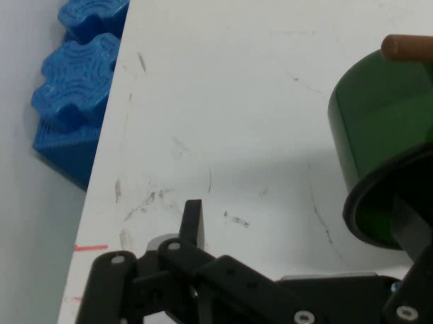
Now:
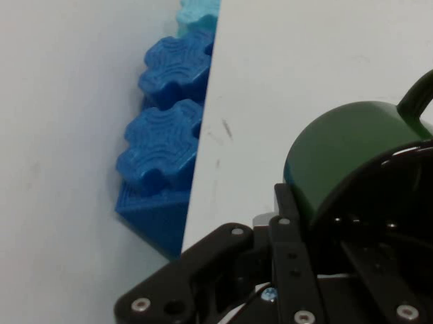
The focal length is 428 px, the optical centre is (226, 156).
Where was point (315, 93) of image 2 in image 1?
[229, 28]
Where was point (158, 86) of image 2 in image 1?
[78, 19]
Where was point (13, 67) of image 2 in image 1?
out of view
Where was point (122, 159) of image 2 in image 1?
[37, 94]
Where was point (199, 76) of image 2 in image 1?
[121, 9]
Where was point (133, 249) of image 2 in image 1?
[55, 187]
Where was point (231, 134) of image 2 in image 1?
[146, 68]
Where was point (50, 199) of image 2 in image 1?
out of view
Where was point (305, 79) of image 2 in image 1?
[221, 13]
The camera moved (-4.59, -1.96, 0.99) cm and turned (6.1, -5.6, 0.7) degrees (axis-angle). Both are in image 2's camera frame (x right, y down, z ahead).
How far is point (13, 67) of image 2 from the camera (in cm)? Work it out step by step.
In image 1: out of view, so can't triangulate
Estimated depth ≈ 45.8 cm
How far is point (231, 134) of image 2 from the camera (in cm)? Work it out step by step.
In image 1: (146, 68)
Lens distortion: small
With the camera's turn undone = (146, 68) rotated by (-6.1, 5.6, -0.7) degrees = (189, 116)
Parallax in x = 189 - 231 = -42 px
Pixels from centre = 189 - 226 = -37 px
Depth = (focal length * move right - pixels from centre * move ahead) / parallax = (428 * (-4.59) - (-37) * 0.99) / (-42) = (-1964.52 - (-36.63)) / (-42) = -1927.89 / (-42) = 45.9 cm
